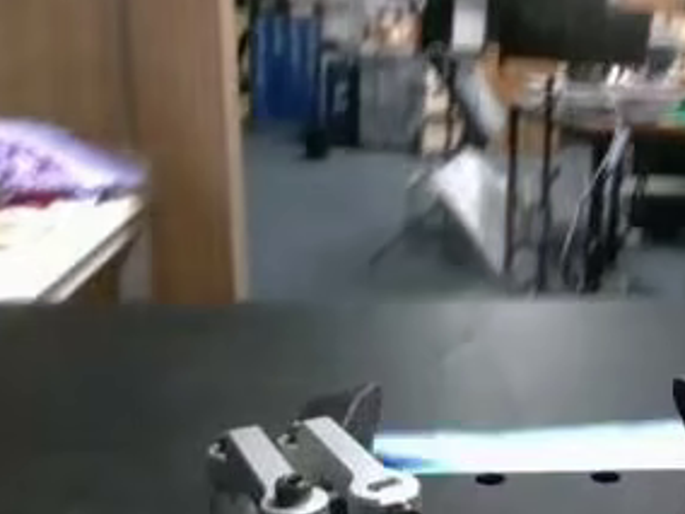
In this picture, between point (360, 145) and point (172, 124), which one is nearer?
point (172, 124)

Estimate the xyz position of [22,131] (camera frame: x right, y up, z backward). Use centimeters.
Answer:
(-36.2, 14.7, -99.9)

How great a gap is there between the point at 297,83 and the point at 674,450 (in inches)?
294.24

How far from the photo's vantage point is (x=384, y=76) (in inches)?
249.80

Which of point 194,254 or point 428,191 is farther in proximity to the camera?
point 428,191

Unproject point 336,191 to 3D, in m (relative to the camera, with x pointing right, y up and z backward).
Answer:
(-0.020, 0.403, -4.970)

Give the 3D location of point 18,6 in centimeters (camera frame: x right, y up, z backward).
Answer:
(-50.8, 40.3, -136.5)

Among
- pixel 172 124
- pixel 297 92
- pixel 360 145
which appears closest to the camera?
pixel 172 124

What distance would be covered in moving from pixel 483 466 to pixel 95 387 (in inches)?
9.83

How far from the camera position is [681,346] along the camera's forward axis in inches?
21.83

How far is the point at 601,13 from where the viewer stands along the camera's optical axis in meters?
2.078

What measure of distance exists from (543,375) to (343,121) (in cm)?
663.2

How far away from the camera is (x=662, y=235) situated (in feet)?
13.072

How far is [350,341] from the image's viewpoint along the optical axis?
0.587m

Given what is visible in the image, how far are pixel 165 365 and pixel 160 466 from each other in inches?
5.09

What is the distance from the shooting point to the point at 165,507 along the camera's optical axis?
0.399m

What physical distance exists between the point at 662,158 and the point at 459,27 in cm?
155.8

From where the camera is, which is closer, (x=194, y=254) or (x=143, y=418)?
(x=143, y=418)

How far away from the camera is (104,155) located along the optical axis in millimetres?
1091

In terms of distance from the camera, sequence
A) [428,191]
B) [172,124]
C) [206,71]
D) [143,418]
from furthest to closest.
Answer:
[428,191]
[172,124]
[206,71]
[143,418]

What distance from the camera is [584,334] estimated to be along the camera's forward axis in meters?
0.581

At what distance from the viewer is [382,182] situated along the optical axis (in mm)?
5310

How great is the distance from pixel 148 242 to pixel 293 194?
145.11 inches
